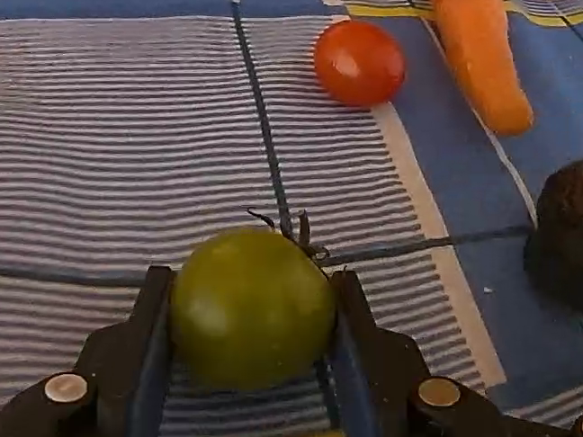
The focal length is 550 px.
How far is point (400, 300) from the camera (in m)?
0.133
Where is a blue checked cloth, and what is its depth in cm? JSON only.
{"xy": [93, 125], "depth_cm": 15.9}
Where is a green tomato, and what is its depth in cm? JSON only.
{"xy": [255, 305], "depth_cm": 9.9}
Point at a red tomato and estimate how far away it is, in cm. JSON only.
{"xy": [360, 62], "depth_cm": 16.7}
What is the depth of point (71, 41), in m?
0.183
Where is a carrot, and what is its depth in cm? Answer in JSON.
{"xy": [479, 44], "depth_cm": 18.4}
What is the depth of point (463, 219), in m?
0.152
